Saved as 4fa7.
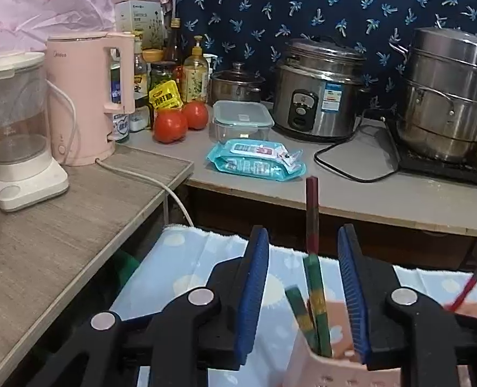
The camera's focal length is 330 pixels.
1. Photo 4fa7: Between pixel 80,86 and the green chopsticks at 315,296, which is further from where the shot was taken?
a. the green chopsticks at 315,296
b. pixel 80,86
b
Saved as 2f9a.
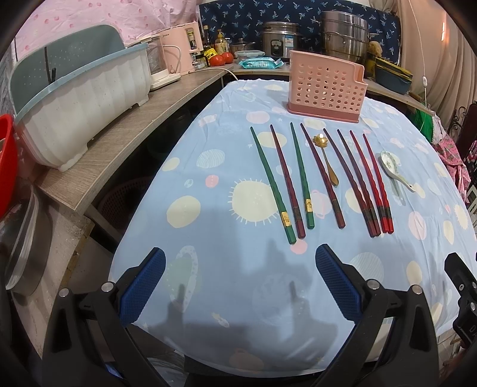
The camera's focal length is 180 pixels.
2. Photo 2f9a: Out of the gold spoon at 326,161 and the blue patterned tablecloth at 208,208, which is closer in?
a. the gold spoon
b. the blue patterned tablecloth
b
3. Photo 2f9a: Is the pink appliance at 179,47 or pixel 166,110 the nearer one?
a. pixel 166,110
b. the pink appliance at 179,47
a
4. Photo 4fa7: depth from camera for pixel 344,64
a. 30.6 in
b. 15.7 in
a
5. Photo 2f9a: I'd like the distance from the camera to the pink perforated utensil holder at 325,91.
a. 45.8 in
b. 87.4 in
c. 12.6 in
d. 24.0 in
c
